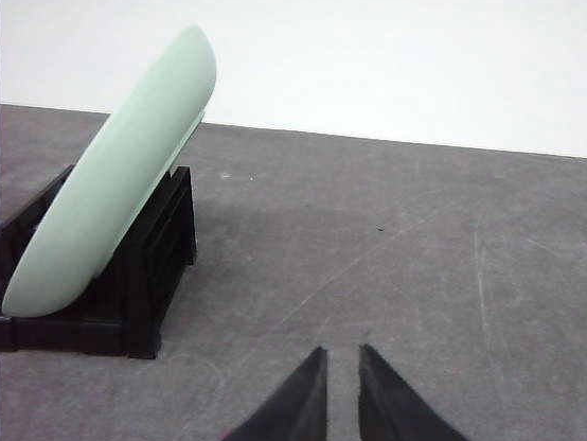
- the white plate located at (123, 164) overall length: 17.4 centimeters
- the white plate located at (123, 164) depth estimate: 21.2 centimeters
